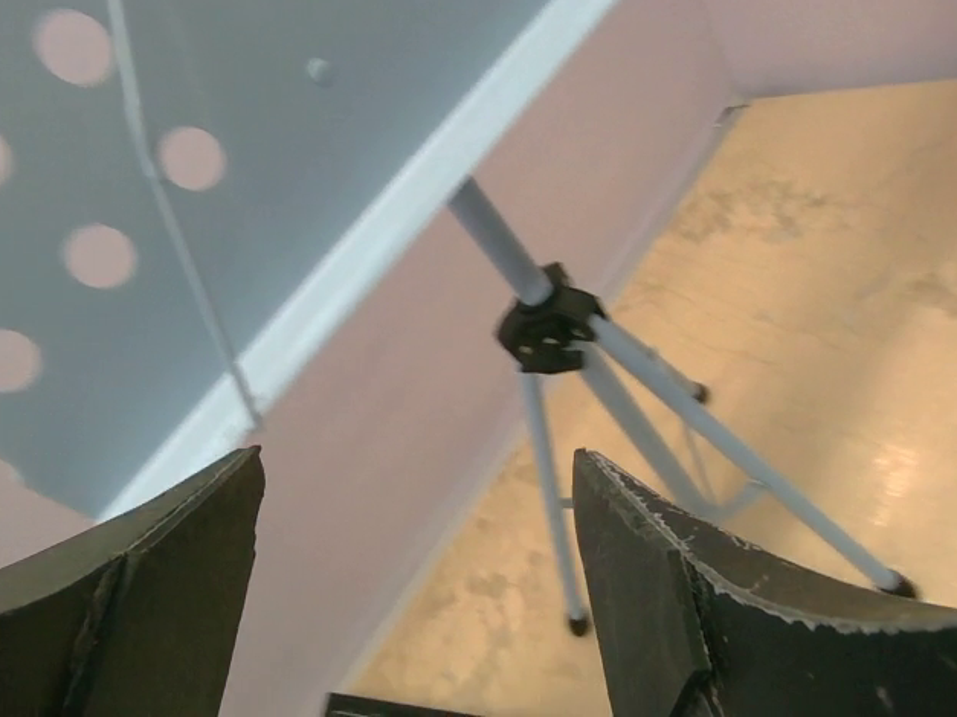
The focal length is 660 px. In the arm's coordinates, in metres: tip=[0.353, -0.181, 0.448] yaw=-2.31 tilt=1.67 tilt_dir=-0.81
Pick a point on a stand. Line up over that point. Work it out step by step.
Stand: pixel (556, 334)
Where the gripper would land: below the picture
Gap right in the picture ≈ -0.008 m
Gap up in the picture ≈ 0.181 m
Picture right, in the arm's axes = (cos(yaw), sin(yaw)) = (cos(-2.31), sin(-2.31)) = (-0.674, -0.739)
Picture up, in the arm's axes = (-sin(yaw), cos(yaw)) = (0.739, -0.674)
Move = gap right * picture right + gap up * picture up = -0.008 * (-0.674, -0.739) + 0.181 * (0.739, -0.674) = (0.139, -0.116) m
Target = tip + move = (0.353, -0.181) + (0.139, -0.116) = (0.492, -0.297) m
Distance to move = sqrt(0.139^2 + (-0.116)^2) = 0.181 m
Lined up before the move (within 0.02 m)? 0.181 >= 0.02, so no
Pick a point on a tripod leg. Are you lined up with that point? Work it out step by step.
Tripod leg: pixel (533, 392)
Where the gripper would land: below the picture
Gap right in the picture ≈ -0.040 m
Gap up in the picture ≈ 0.182 m
Picture right, in the arm's axes = (cos(yaw), sin(yaw)) = (cos(-2.31), sin(-2.31)) = (-0.674, -0.739)
Picture up, in the arm's axes = (-sin(yaw), cos(yaw)) = (0.739, -0.674)
Move = gap right * picture right + gap up * picture up = -0.040 * (-0.674, -0.739) + 0.182 * (0.739, -0.674) = (0.161, -0.093) m
Target = tip + move = (0.353, -0.181) + (0.161, -0.093) = (0.514, -0.274) m
Distance to move = sqrt(0.161^2 + (-0.093)^2) = 0.186 m
Lined up (within 0.02 m)? 0.186 >= 0.02, so no
